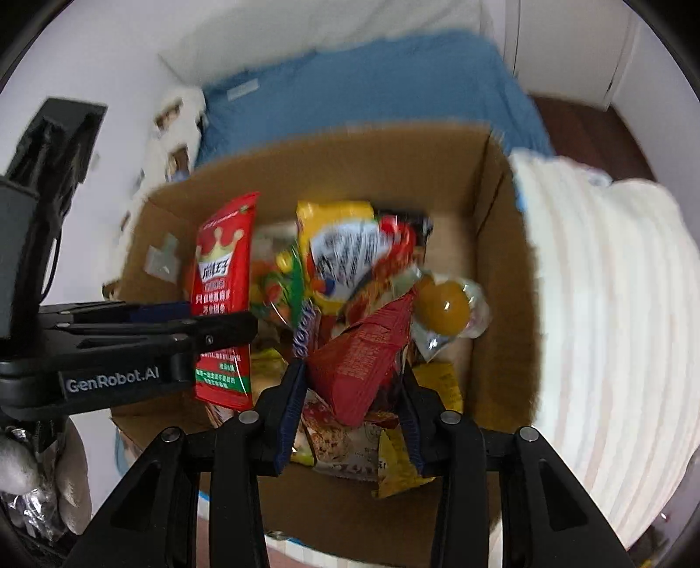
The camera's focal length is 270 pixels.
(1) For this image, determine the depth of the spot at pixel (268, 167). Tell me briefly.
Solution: Its depth is about 18.0 centimeters.
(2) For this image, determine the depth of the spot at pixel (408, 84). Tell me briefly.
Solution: Its depth is about 66.5 centimeters.
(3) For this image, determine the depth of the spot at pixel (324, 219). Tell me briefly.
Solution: Its depth is about 21.6 centimeters.
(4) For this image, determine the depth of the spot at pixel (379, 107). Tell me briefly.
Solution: Its depth is about 68.2 centimeters.
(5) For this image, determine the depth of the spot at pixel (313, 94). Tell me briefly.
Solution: Its depth is about 77.1 centimeters.
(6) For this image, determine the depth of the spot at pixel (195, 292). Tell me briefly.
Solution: Its depth is about 15.8 centimeters.
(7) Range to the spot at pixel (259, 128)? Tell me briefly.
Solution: Somewhere near 81.0 centimeters.
